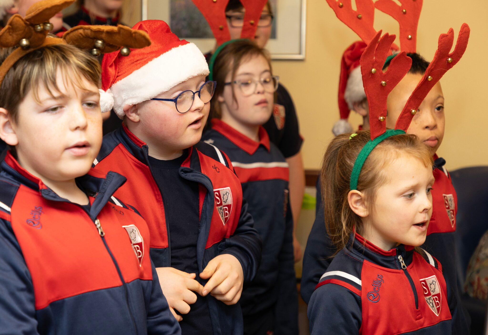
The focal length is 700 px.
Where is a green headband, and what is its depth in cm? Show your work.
Pixel: (367, 153)
Endpoints: (349, 184), (389, 129)
Size in the image = √((389 - 349)² + (184 - 129)²) = 68 px
Real size ≈ 12.1 cm
Depth = focal length × real size / size in the image = 700 × 12.1 / 68 = 124.6 cm
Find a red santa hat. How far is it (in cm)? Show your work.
Pixel: (149, 68)
Endpoints: (100, 98), (194, 44)
Size in the image = √((194 - 100)² + (98 - 44)²) = 108 px
Real size ≈ 19.1 cm
Depth = focal length × real size / size in the image = 700 × 19.1 / 108 = 123.8 cm
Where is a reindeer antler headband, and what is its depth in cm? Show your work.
Pixel: (392, 79)
Endpoints: (351, 189), (463, 23)
Size in the image = √((463 - 351)² + (189 - 23)²) = 200 px
Real size ≈ 35.2 cm
Depth = focal length × real size / size in the image = 700 × 35.2 / 200 = 123.2 cm
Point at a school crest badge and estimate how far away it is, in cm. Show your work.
Pixel: (432, 293)
Endpoints: (428, 277), (438, 316)
Size in the image = √((438 - 428)² + (316 - 277)²) = 40 px
Real size ≈ 6.9 cm
Depth = focal length × real size / size in the image = 700 × 6.9 / 40 = 120.8 cm
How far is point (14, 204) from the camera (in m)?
1.00
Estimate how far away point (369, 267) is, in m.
1.19
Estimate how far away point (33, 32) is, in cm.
102.8
